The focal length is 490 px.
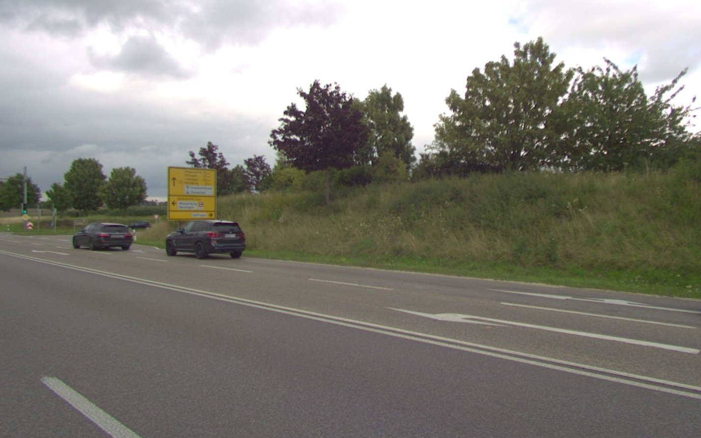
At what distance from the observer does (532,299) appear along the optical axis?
10.1m

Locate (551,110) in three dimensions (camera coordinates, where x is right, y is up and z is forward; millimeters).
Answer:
(10671, 5559, 25156)

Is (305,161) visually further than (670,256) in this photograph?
Yes

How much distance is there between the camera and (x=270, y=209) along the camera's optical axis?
35.2m

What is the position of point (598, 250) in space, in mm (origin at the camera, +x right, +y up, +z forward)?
(8264, -1026, 15756)

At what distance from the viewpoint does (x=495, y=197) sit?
21.1 m

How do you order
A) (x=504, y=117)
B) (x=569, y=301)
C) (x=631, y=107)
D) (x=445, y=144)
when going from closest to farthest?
(x=569, y=301), (x=631, y=107), (x=504, y=117), (x=445, y=144)

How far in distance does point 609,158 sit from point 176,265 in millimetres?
19929

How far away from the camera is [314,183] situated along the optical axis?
4170cm

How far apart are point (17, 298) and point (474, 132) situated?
2399 cm

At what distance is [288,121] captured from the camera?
101ft

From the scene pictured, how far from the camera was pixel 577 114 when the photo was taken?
2327cm

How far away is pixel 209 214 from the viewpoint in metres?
39.3

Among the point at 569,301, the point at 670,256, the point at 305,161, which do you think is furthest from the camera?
the point at 305,161

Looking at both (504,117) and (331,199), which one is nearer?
(504,117)

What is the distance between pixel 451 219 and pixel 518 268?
5467 mm

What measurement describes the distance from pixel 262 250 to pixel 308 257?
4.76m

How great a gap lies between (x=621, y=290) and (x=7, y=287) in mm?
14639

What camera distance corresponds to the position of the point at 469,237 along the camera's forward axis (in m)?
19.7

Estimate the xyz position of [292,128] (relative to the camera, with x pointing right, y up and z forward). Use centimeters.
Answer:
(-339, 515, 2901)

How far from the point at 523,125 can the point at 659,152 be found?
6.90 metres

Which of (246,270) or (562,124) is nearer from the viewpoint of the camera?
(246,270)

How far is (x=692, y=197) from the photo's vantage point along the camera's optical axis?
51.3 ft
